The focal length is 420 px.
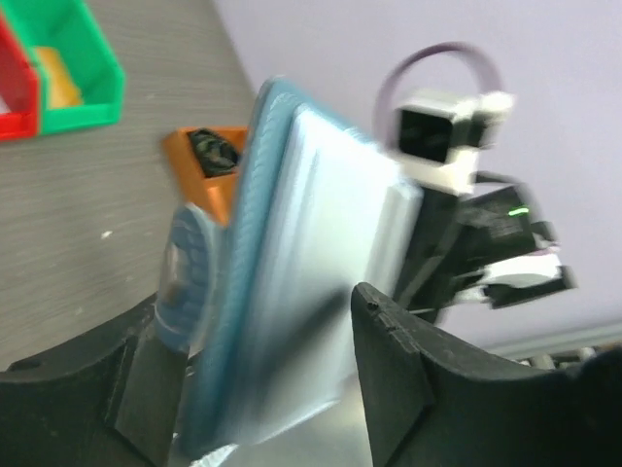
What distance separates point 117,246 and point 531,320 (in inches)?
29.78

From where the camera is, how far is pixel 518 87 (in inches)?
30.13

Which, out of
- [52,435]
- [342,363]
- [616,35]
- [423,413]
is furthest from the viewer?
[616,35]

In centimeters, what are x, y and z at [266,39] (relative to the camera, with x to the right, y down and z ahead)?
(-10.1, -43.6, 93.9)

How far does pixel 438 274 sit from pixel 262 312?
18.4 centimetres

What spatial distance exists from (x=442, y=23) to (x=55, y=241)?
2.441 feet

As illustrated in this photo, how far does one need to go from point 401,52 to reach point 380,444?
843mm

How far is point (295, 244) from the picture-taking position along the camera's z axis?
0.122 meters

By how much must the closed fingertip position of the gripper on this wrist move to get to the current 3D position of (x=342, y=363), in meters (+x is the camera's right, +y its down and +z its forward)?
(0.026, 0.031, 0.012)

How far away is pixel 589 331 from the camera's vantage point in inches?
31.20

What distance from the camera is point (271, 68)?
0.949 metres

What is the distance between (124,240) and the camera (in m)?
0.531

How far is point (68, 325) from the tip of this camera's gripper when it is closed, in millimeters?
387

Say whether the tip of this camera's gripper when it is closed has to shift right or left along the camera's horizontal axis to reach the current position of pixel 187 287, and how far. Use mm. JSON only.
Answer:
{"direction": "left", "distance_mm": 17}

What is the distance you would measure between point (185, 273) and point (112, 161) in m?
0.524

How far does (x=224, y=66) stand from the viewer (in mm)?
892

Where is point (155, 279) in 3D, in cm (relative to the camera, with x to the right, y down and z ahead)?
(-21.0, 6.2, 54.9)

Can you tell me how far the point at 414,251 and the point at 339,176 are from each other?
0.138 meters

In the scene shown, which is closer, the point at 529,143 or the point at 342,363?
the point at 342,363

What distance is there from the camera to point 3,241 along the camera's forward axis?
40.8 cm

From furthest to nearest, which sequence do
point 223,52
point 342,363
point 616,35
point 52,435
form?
point 223,52
point 616,35
point 342,363
point 52,435

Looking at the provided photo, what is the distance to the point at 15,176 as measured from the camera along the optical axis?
440mm

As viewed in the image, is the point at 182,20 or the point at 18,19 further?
the point at 182,20

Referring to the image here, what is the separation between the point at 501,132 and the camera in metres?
0.791

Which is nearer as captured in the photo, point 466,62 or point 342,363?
point 342,363

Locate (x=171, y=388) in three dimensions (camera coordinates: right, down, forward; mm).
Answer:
(-39, 43, 113)

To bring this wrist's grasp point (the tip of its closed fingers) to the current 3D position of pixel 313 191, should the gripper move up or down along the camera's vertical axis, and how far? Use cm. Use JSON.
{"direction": "up", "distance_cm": 3.1}
